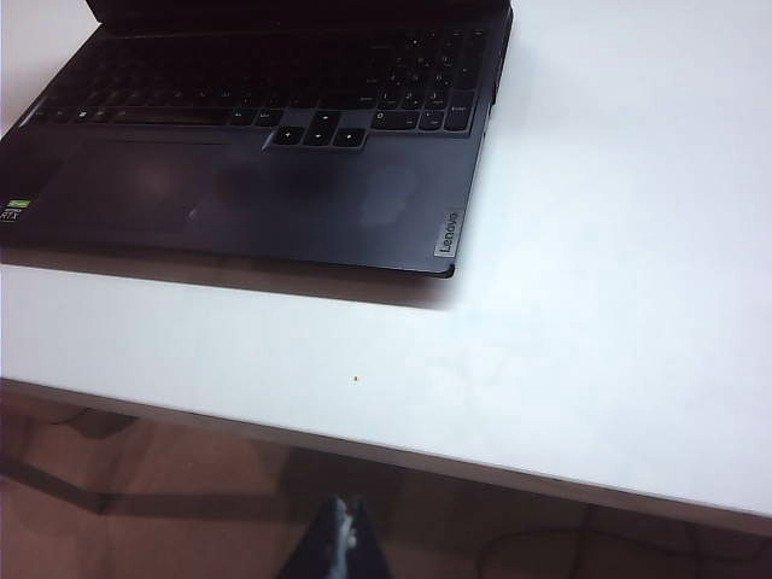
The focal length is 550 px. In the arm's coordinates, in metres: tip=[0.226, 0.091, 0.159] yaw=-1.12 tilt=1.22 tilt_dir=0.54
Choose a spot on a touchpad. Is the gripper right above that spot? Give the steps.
Touchpad: at (116, 186)
Where the gripper would land: below the picture
Offset right in the picture ≈ -0.200 m
Offset up in the picture ≈ 0.232 m
Picture right, in the arm's axes = (cos(yaw), sin(yaw)) = (cos(-1.12), sin(-1.12)) = (0.436, -0.900)
Picture up, in the arm's axes = (-sin(yaw), cos(yaw)) = (0.900, 0.436)
Move = offset right × picture right + offset up × picture up = -0.200 × (0.436, -0.900) + 0.232 × (0.900, 0.436) = (0.122, 0.281) m
New position = tip + move = (0.226, 0.091) + (0.122, 0.281) = (0.348, 0.372) m
Distance to move = √(0.122² + 0.281²) = 0.306 m
Lined up (within 0.02 m)? 0.306 ≥ 0.02, so no
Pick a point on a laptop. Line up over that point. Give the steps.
Laptop: at (302, 129)
Where the gripper would land: below the picture
Offset right in the picture ≈ -0.081 m
Offset up in the picture ≈ 0.265 m
Picture right, in the arm's axes = (cos(yaw), sin(yaw)) = (cos(-1.12), sin(-1.12)) = (0.436, -0.900)
Picture up, in the arm's axes = (-sin(yaw), cos(yaw)) = (0.900, 0.436)
Move = offset right × picture right + offset up × picture up = -0.081 × (0.436, -0.900) + 0.265 × (0.900, 0.436) = (0.203, 0.188) m
New position = tip + move = (0.226, 0.091) + (0.203, 0.188) = (0.429, 0.279) m
Distance to move = √(0.203² + 0.188²) = 0.277 m
Lined up before moving (within 0.02 m)? 0.277 ≥ 0.02, so no
